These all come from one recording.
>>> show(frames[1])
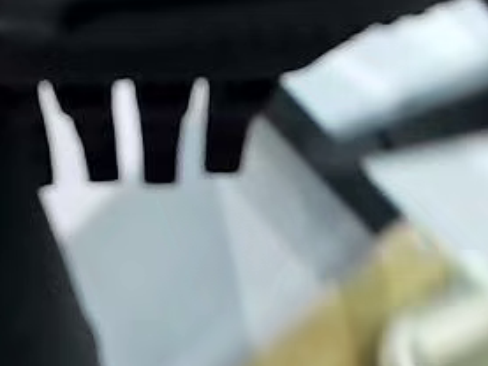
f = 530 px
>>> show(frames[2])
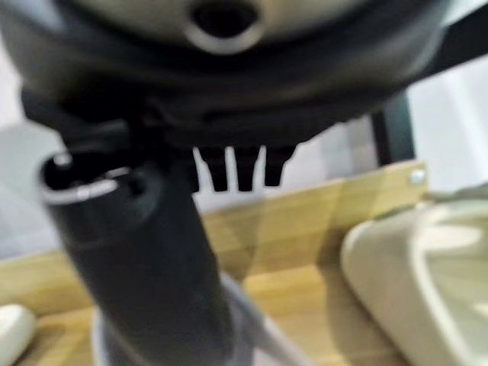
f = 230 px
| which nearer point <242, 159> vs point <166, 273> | Point <166, 273> |
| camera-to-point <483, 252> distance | 5.0 inches |
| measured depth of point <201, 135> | 2.6 inches |
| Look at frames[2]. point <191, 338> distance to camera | 3.3 inches |
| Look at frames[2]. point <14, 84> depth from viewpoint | 8.4 inches |
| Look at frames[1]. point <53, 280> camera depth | 2.9 inches |
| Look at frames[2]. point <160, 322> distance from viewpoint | 3.0 inches |
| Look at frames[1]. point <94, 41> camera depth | 2.3 inches |
